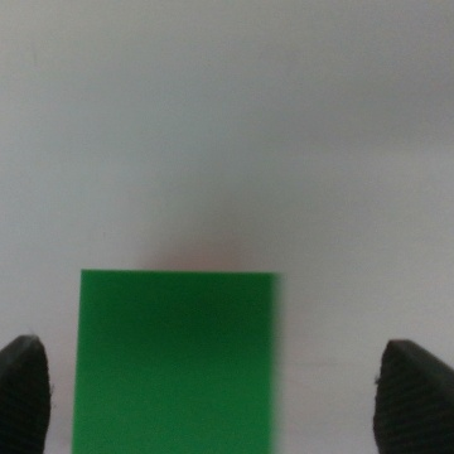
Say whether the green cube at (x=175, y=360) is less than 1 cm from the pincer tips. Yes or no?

no

